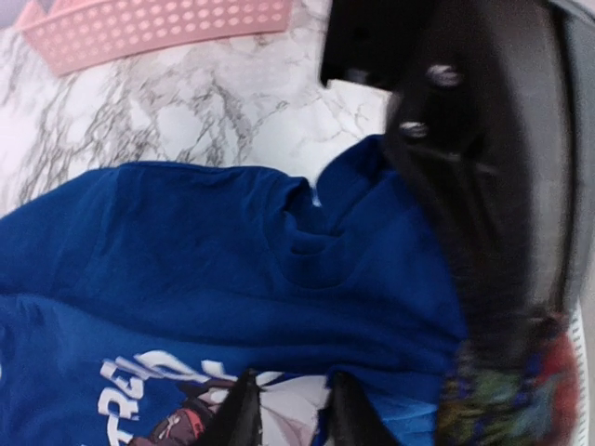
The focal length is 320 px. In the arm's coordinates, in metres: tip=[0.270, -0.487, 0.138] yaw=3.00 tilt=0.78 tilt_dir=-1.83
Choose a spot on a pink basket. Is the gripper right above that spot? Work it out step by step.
Pink basket: at (84, 32)
Where the gripper would land: (276, 355)
Error right in the image ≈ -0.196 m
Error up in the image ≈ 0.260 m
Image right, in the arm's axes = (cos(yaw), sin(yaw)) = (cos(3.00), sin(3.00)) = (-0.990, 0.141)
Image up, in the arm's axes = (-sin(yaw), cos(yaw)) = (-0.141, -0.990)
Move = error right × image right + error up × image up = -0.196 × (-0.990, 0.141) + 0.260 × (-0.141, -0.990) = (0.157, -0.285) m
Goal = tip + move = (0.270, -0.487) + (0.157, -0.285) = (0.427, -0.772) m
Distance to move = √(0.157² + (-0.285)²) = 0.325 m
Lined up (within 0.02 m)? 0.325 ≥ 0.02, so no
